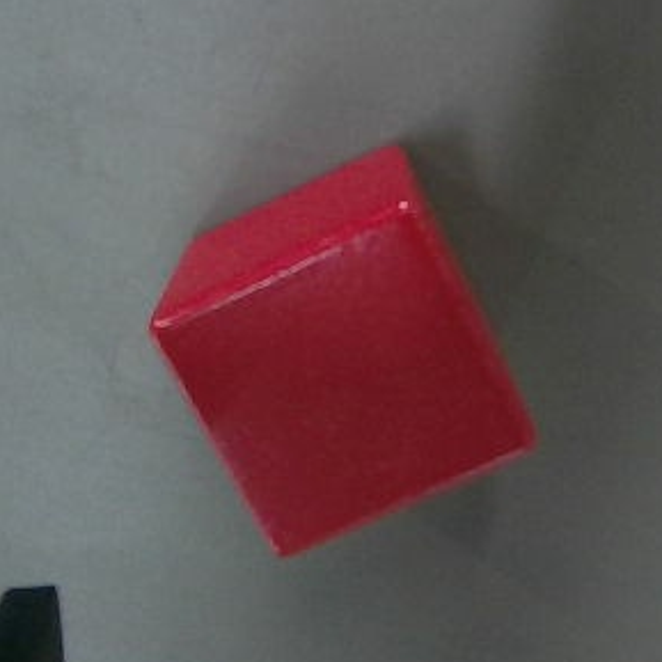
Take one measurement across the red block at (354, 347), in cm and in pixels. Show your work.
Real size: about 4.8 cm
Endpoints: (202, 420), (469, 292)
Size in pixels = sqrt((469 - 202)^2 + (420 - 292)^2) = 296 px
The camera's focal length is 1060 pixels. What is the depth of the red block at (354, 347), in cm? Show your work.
Depth = focal length * real size / size in pixels = 1060 * 4.8 / 296 = 17.2 cm
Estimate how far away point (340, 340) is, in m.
0.17
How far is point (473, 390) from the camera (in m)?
0.17
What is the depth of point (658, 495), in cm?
23.0
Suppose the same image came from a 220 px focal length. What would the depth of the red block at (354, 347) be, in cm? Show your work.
Depth = focal length * real size / size in pixels = 220 * 4.8 / 296 = 3.6 cm
